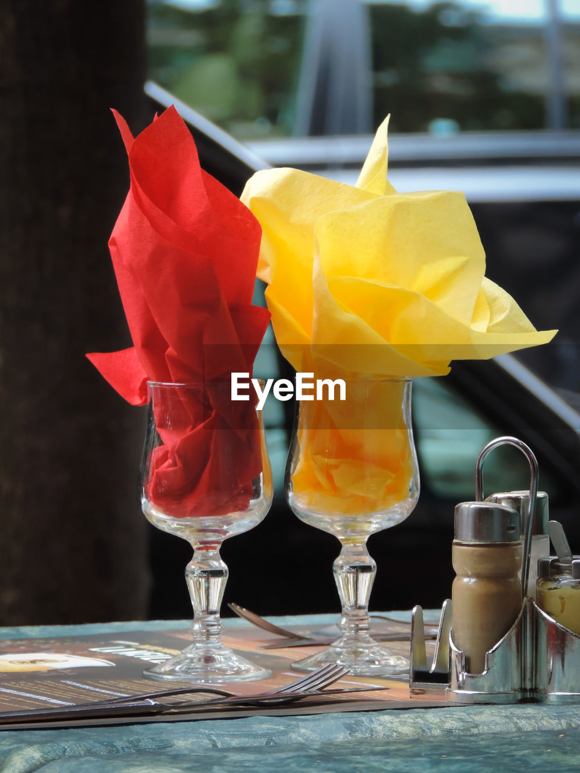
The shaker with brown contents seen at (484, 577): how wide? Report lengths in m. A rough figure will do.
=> 0.03 m
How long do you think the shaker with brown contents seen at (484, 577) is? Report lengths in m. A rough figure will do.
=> 0.08 m
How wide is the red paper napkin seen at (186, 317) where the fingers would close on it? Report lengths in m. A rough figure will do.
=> 0.09 m
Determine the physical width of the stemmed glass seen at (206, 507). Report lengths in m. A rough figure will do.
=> 0.07 m
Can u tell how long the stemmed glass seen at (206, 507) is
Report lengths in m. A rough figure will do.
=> 0.15 m
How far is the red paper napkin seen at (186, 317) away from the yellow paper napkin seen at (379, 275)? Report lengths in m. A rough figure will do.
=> 0.11 m
